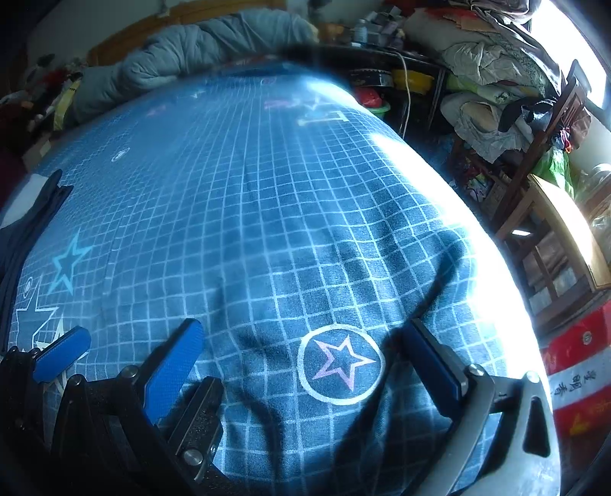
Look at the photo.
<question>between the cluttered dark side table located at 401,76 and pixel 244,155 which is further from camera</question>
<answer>the cluttered dark side table located at 401,76</answer>
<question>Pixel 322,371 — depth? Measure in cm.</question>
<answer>9.1 centimetres</answer>
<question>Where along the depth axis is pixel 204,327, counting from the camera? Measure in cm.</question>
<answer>10.8 centimetres</answer>
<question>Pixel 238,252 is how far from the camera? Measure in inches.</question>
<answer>5.1 inches</answer>
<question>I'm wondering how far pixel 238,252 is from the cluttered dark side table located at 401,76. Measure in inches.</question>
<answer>54.3 inches</answer>
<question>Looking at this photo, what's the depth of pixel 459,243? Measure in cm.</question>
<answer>11.7 centimetres</answer>
